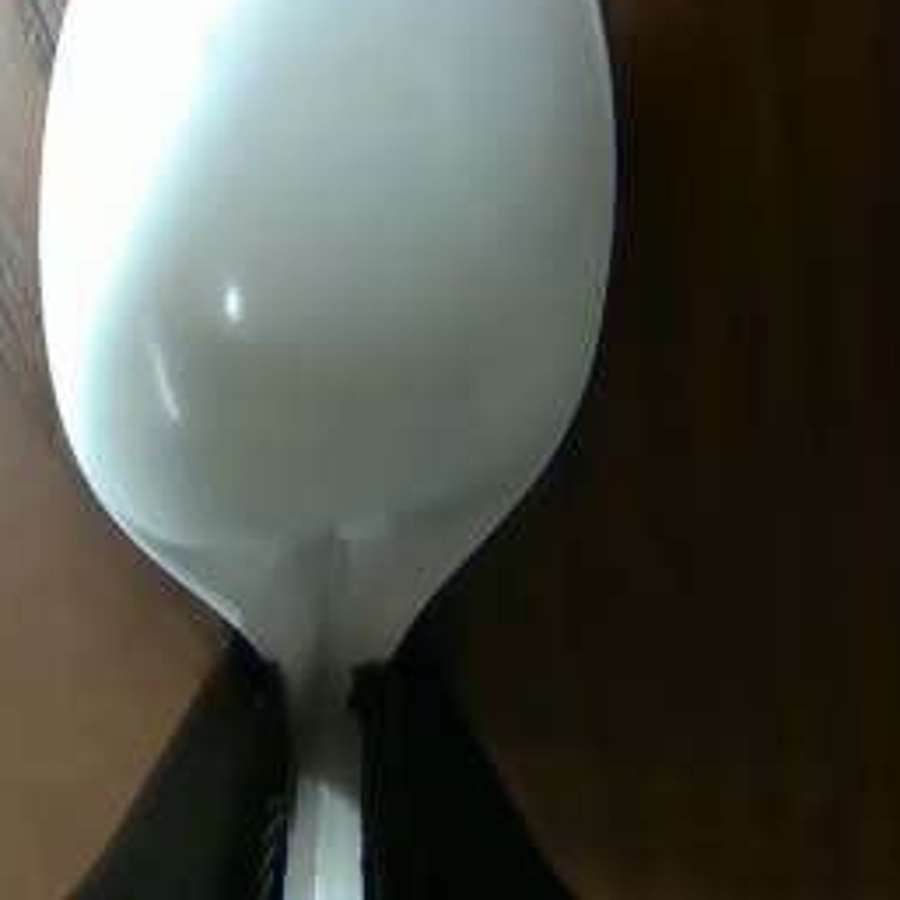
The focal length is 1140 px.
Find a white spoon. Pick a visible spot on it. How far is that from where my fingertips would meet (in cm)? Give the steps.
Where the fingertips would meet: at (299, 706), depth: about 9.5 cm
White spoon: at (327, 225), depth: about 7.3 cm
Forward = object depth - fingertip depth = 7.3 - 9.5 = -2.2 cm
Right of the fingertips: about 0.2 cm
Down from the fingertips: about -3.9 cm
Distance = sqrt(forward^2 + right^2 + down^2) = sqrt((-2.2)^2 + 0.2^2 + (-3.9)^2) = 4.5 cm
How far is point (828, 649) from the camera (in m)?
0.094
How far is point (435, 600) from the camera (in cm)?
9.0
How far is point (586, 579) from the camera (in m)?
0.090
